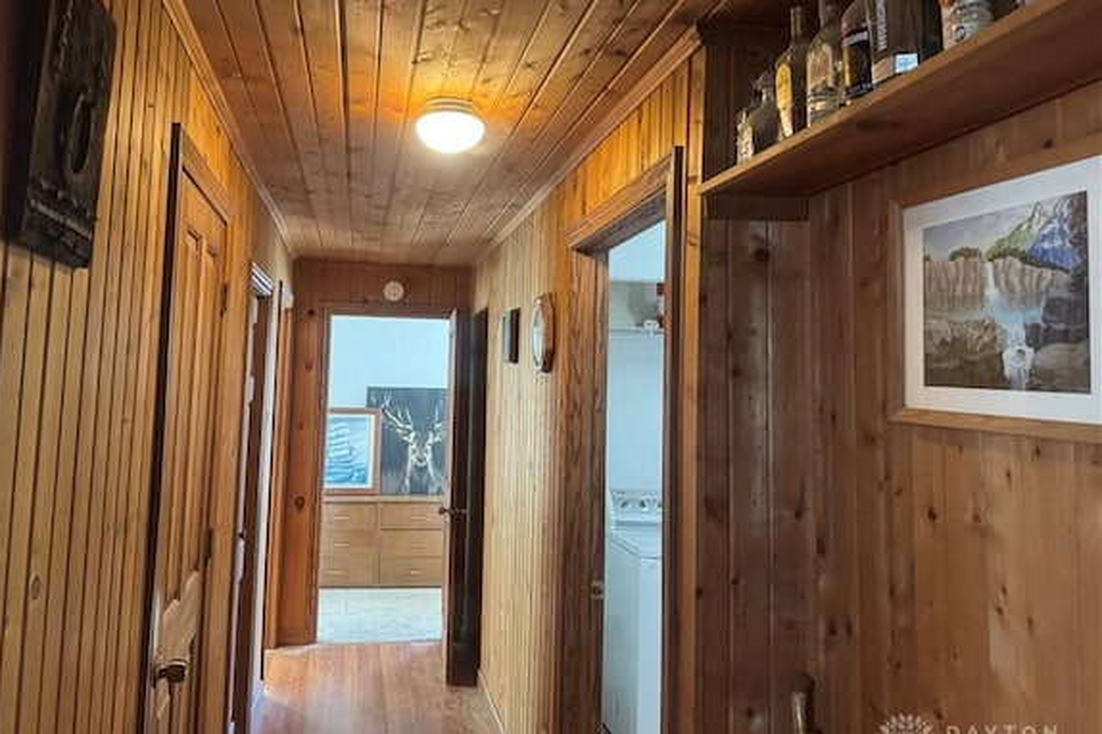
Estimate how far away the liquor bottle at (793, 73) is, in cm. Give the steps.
Endpoints: (793, 6), (790, 136)
True size ≈ 23.2 cm
Apparent size = sqrt((793 - 790)^2 + (136 - 6)^2) = 130 px
Focal length ≈ 780 px
Depth = focal length * true size / apparent size = 780 * 23.2 / 130 = 139.2 cm
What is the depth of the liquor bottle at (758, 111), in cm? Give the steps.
Endpoints: (761, 73), (756, 154)
True size ≈ 15.8 cm
Apparent size = sqrt((761 - 756)^2 + (154 - 73)^2) = 81 px
Depth = focal length * true size / apparent size = 780 * 15.8 / 81 = 152.1 cm
